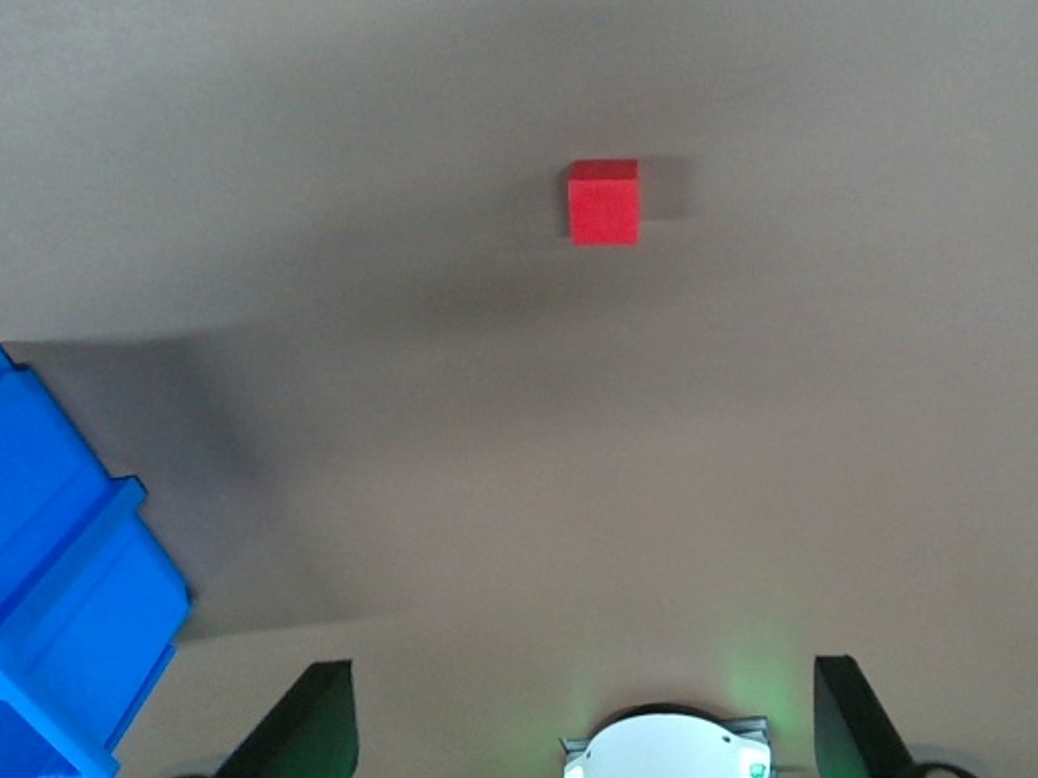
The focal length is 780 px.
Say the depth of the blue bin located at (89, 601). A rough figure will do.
approx. 50 cm

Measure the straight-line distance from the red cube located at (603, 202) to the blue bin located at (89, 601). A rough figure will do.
approx. 43 cm

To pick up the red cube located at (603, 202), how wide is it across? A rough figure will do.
approx. 4 cm

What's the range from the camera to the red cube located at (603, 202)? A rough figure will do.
approx. 40 cm

